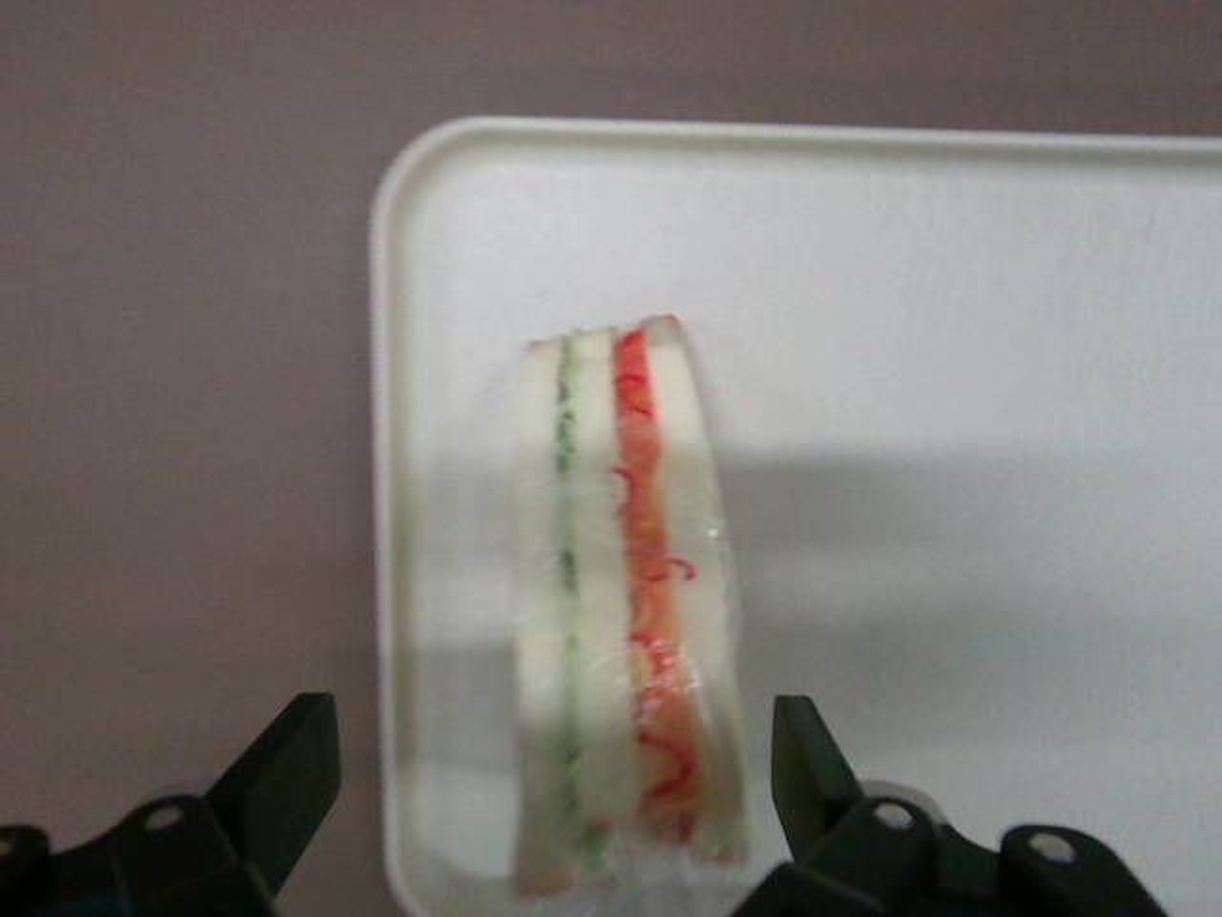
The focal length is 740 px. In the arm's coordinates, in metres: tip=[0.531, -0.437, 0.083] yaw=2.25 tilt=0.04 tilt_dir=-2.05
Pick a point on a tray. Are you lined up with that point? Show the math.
Tray: at (957, 333)
Spot straight below the gripper: (561, 705)
Offset right in the image ≈ 0.118 m
Offset up in the image ≈ 0.084 m
Image right, in the arm's axes = (cos(yaw), sin(yaw)) = (cos(2.25), sin(2.25)) = (-0.628, 0.778)
Image up, in the arm's axes = (-sin(yaw), cos(yaw)) = (-0.778, -0.628)
Move = offset right × image right + offset up × image up = 0.118 × (-0.628, 0.778) + 0.084 × (-0.778, -0.628) = (-0.139, 0.039) m
New position = tip + move = (0.531, -0.437) + (-0.139, 0.039) = (0.392, -0.398) m
Length of the move = √((-0.139)² + 0.039²) = 0.144 m
Lined up (within 0.02 m)? 0.144 ≥ 0.02, so no
